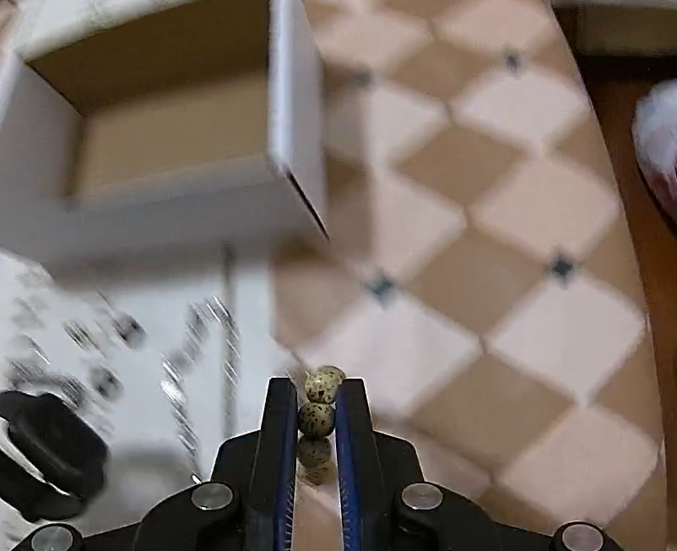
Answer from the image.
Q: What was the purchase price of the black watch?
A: The photo does not show what the watch cost, so its price cannot be determined.
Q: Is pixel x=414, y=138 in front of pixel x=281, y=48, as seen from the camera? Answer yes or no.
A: No
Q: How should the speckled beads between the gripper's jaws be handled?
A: Gently, with a light, steady grip.
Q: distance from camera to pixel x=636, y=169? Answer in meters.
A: 0.658
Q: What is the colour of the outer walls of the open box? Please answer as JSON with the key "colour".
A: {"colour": "white"}
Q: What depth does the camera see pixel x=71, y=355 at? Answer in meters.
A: 0.262
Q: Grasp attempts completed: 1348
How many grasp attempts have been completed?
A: 1348 grasp attempts
